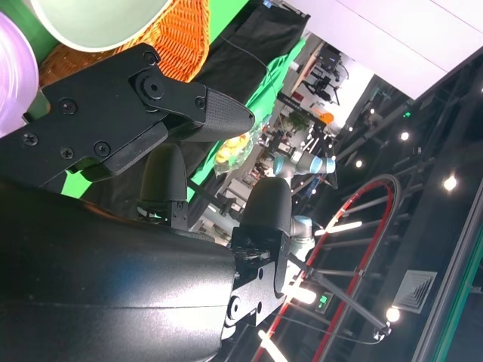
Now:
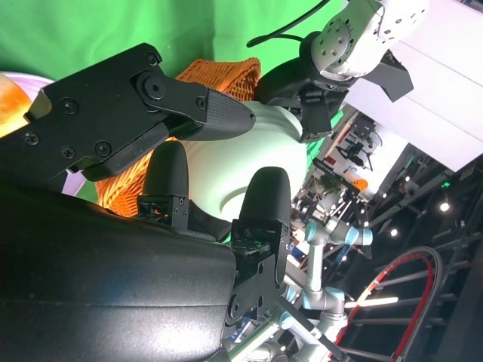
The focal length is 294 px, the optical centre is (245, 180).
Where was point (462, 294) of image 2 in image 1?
[415, 213]
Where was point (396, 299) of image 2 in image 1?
[360, 223]
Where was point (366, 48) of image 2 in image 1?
out of view
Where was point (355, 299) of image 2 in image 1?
[323, 227]
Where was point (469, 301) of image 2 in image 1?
[421, 218]
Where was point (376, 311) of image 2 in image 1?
[343, 235]
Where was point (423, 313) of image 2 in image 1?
[382, 232]
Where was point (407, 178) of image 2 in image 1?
[372, 110]
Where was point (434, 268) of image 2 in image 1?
[393, 192]
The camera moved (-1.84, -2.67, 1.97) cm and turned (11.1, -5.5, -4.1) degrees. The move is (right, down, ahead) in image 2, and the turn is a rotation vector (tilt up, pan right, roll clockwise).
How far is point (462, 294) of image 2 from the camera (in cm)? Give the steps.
Match in image 1: (415, 213)
Lens distortion: small
Corrected for the turn = (415, 213) rotated by (-11.1, 5.5, 4.1) degrees = (459, 292)
Parallax in x = 459 - 462 = -3 px, too small to triangulate
Estimated depth ≈ 293.3 cm
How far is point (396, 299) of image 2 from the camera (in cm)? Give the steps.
Match in image 1: (360, 223)
Lens distortion: small
Corrected for the turn = (360, 223) rotated by (-11.1, 5.5, 4.1) degrees = (395, 297)
Parallax in y = 297 - 299 = -2 px, too small to triangulate
Estimated depth ≈ 401.1 cm
